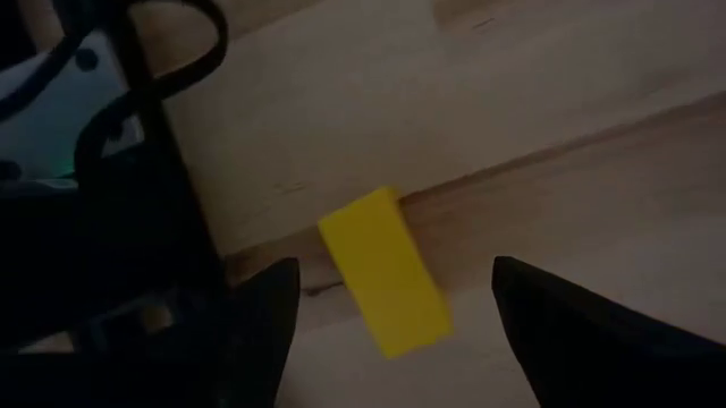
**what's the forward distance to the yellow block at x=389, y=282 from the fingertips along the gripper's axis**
2.4 centimeters

